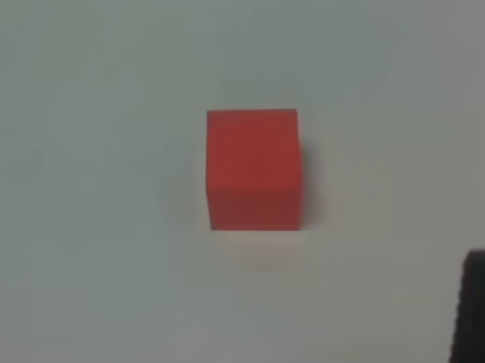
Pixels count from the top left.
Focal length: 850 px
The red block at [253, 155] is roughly 40 mm across.
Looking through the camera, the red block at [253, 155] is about 371 mm away.
